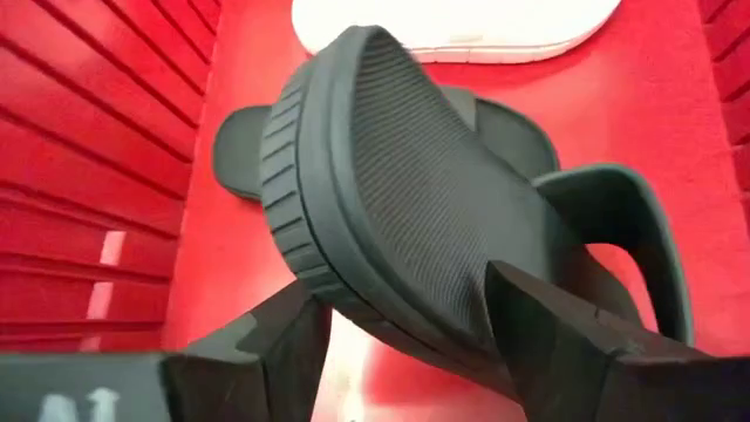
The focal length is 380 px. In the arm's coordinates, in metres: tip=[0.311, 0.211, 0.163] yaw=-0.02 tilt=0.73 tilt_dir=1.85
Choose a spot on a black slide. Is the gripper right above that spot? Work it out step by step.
Black slide: at (383, 261)
Spot straight below the gripper: (412, 281)
Gap right in the picture ~ -0.001 m
Gap up in the picture ~ -0.001 m
Picture right, in the arm's axes = (cos(yaw), sin(yaw)) = (cos(-0.02), sin(-0.02)) = (1.000, -0.020)
Picture up, in the arm's axes = (-sin(yaw), cos(yaw)) = (0.020, 1.000)
Move = gap right * picture right + gap up * picture up = -0.001 * (1.000, -0.020) + (-0.001) * (0.020, 1.000) = (-0.001, -0.001) m
New position = tip + move = (0.311, 0.211) + (-0.001, -0.001) = (0.310, 0.210) m
Length of the move = sqrt((-0.001)**2 + (-0.001)**2) = 0.001 m
Lined up (within 0.02 m)? 0.001 < 0.02, so yes
